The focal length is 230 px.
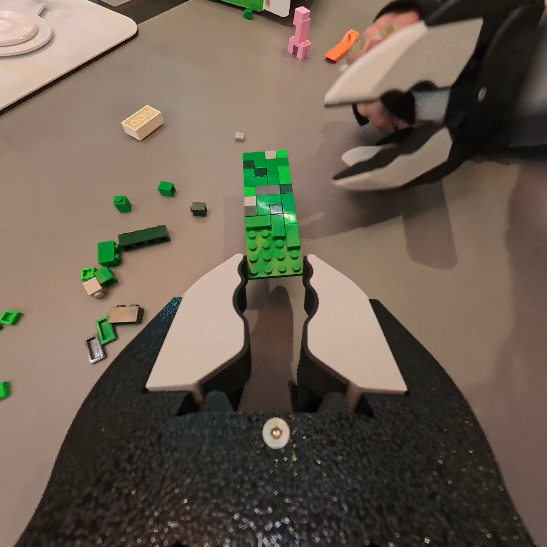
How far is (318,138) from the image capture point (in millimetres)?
239

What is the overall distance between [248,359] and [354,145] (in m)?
0.251

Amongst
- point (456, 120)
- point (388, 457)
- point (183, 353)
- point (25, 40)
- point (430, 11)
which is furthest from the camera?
point (25, 40)

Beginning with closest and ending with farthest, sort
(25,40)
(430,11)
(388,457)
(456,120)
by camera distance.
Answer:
(388,457) → (430,11) → (456,120) → (25,40)

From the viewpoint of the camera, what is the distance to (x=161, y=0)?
31.5 centimetres

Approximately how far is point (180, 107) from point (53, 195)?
0.144 meters

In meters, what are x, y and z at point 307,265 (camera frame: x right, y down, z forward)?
(0.017, -0.004, 0.117)

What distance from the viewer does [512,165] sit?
25.6 centimetres

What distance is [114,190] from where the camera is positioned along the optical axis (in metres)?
0.186

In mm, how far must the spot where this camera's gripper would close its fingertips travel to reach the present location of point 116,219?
129

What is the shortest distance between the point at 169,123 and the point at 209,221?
0.121m

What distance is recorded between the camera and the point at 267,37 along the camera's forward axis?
1.010ft

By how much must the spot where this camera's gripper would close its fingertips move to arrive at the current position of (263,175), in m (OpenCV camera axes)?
(-0.007, -0.058, 0.012)

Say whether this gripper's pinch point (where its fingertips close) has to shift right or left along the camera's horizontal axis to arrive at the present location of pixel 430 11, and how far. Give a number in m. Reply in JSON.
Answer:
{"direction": "right", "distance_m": 0.090}

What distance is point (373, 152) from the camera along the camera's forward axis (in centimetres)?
18.7

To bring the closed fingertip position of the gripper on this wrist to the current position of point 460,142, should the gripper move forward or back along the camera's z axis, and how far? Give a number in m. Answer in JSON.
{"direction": "forward", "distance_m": 0.021}

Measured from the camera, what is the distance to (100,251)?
15.6 cm

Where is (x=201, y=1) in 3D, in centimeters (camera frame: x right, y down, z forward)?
(-10.3, -38.8, 32.7)

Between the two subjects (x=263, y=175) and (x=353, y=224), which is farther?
(x=353, y=224)

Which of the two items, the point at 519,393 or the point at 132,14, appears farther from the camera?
the point at 132,14

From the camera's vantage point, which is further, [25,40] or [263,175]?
[25,40]

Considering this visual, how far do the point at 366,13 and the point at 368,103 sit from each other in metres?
0.423

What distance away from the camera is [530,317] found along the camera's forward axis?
0.181m

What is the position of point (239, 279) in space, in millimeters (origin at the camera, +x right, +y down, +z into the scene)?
(-16, 3, 105)

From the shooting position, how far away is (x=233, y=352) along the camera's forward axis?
0.234ft

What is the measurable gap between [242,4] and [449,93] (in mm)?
348

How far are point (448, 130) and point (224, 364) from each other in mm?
203
